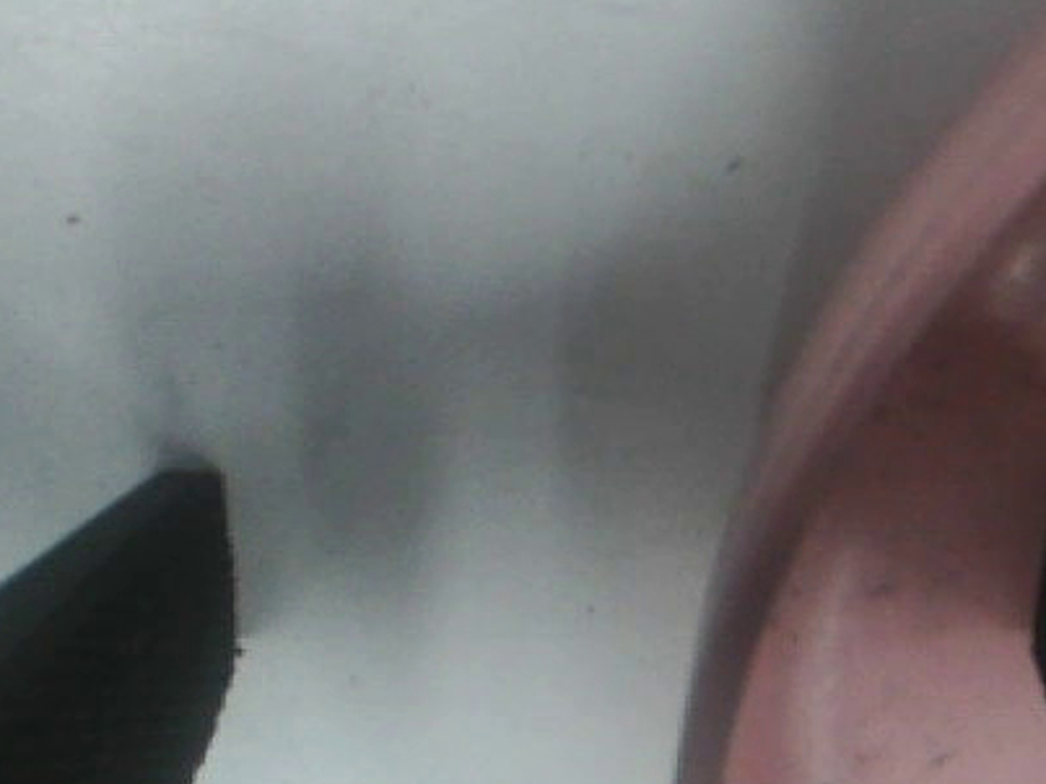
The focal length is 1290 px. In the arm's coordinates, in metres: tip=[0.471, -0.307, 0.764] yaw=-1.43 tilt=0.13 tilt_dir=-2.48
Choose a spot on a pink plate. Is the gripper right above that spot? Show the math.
Pink plate: pixel (896, 310)
Spot straight below the gripper: (632, 514)
Offset right in the picture ≈ 0.022 m
Offset up in the picture ≈ 0.026 m
Picture right, in the arm's axes = (cos(yaw), sin(yaw)) = (cos(-1.43), sin(-1.43)) = (0.140, -0.990)
Picture up, in the arm's axes = (-sin(yaw), cos(yaw)) = (0.990, 0.140)
Move = offset right × picture right + offset up × picture up = 0.022 × (0.140, -0.990) + 0.026 × (0.990, 0.140) = (0.029, -0.018) m
Goal = tip + move = (0.471, -0.307) + (0.029, -0.018) = (0.500, -0.325) m
Distance to move = √(0.029² + (-0.018)²) = 0.034 m
Lined up (within 0.02 m)? 0.034 ≥ 0.02, so no
